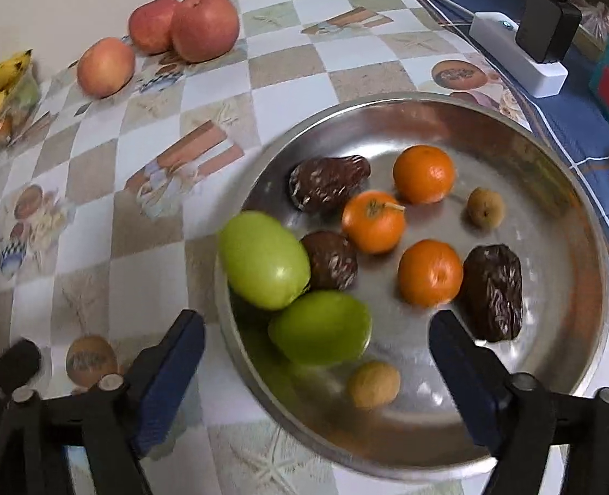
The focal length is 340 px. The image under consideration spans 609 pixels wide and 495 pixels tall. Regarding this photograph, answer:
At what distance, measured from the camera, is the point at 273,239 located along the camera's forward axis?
15.1 cm

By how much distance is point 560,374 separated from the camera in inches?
5.26

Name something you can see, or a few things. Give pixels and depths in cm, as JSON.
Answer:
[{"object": "steel plate", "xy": [539, 189], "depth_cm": 18.1}, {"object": "black adapter", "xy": [549, 27], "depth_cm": 17.8}]

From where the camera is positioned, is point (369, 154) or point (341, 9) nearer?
point (369, 154)

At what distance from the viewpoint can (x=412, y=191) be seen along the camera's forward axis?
0.617 feet

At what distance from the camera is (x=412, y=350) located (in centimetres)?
17.2

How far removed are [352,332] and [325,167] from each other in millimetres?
95

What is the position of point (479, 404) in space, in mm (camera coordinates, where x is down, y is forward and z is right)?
(40, 68, 43)

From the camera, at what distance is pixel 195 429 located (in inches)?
6.59

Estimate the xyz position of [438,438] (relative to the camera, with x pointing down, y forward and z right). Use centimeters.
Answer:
(9.9, 14.1, 6.7)

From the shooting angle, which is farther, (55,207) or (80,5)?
(80,5)

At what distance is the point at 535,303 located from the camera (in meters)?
0.17

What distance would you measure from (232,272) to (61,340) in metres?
0.17

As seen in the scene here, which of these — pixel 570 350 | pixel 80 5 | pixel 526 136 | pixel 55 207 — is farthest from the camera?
pixel 80 5

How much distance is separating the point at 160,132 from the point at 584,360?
34.1cm

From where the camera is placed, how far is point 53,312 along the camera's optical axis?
20.9cm

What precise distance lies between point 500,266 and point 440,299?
36 millimetres

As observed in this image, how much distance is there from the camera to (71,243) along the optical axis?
0.761 ft
